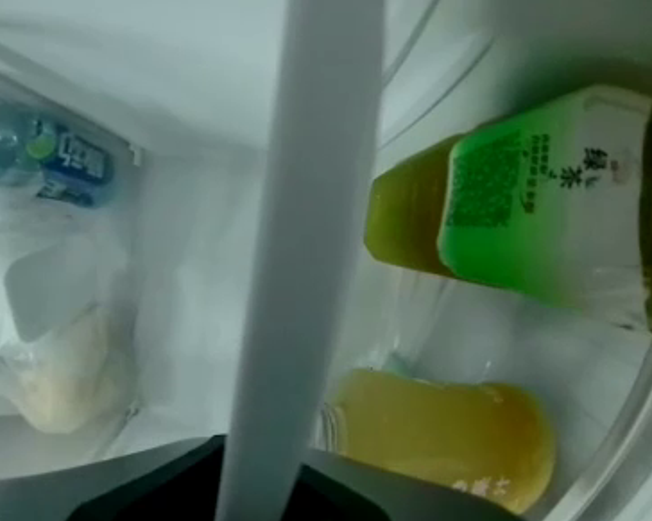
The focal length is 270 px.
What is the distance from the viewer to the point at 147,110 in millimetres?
185

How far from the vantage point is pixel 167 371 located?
1.020 ft

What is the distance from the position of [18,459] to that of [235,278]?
0.378 meters

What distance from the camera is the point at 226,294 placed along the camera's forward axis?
1.040 ft

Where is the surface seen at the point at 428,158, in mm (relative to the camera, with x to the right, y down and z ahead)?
(81, -78, 214)

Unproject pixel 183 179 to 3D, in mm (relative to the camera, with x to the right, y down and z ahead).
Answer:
(-164, -103, 292)

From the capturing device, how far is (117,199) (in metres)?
0.235

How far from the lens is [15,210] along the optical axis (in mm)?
101

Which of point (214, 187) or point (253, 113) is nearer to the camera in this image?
point (253, 113)

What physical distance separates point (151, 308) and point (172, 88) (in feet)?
0.864

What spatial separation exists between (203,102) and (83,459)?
421 mm

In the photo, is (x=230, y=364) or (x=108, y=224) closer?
(x=108, y=224)

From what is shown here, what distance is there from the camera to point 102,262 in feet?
0.700

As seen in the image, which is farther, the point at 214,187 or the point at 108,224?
the point at 214,187

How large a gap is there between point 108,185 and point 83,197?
1.58 inches

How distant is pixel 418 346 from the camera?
34.9cm

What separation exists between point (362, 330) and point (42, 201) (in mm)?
366

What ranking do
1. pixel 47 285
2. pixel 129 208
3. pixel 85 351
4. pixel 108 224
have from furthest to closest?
pixel 129 208 → pixel 108 224 → pixel 85 351 → pixel 47 285

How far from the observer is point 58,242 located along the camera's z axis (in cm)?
14.1

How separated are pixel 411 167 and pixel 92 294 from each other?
0.312 metres

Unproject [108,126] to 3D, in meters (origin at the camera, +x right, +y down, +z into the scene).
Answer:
(-0.188, -0.136, 0.189)

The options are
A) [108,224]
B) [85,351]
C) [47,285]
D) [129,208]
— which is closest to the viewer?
[47,285]

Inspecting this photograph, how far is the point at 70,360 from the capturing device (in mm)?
157
